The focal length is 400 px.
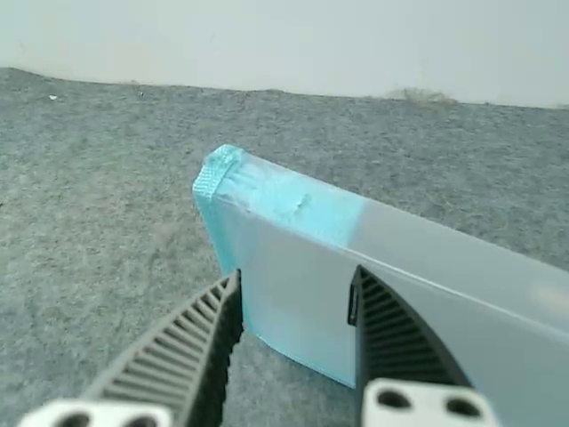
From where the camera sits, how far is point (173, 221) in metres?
0.273

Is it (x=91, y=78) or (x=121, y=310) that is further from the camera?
(x=91, y=78)

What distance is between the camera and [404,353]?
87mm

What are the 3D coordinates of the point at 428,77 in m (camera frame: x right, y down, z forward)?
(0.136, -0.124, 0.372)

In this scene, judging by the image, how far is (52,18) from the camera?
0.382m

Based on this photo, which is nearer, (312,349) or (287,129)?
(312,349)

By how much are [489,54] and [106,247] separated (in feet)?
1.151

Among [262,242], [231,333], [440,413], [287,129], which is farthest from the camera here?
[287,129]

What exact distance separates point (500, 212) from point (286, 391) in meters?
0.181

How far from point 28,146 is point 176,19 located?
172 millimetres

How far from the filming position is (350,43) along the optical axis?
1.201 ft

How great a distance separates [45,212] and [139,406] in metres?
0.256

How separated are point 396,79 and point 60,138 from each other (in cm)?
30.2

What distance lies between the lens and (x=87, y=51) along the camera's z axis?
40.0 centimetres

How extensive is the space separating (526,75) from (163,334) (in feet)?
1.291

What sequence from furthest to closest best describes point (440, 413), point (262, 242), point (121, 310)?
point (121, 310) > point (262, 242) > point (440, 413)

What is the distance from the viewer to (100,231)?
270 millimetres

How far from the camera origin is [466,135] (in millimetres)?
325

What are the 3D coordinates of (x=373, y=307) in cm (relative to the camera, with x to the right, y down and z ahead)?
(2.4, 2.5, 10.5)

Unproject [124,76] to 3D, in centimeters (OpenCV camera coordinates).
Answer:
(-16.1, -13.8, 41.2)

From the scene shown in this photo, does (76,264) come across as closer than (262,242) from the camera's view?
No

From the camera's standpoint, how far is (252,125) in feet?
1.128

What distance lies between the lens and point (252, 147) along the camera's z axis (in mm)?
324
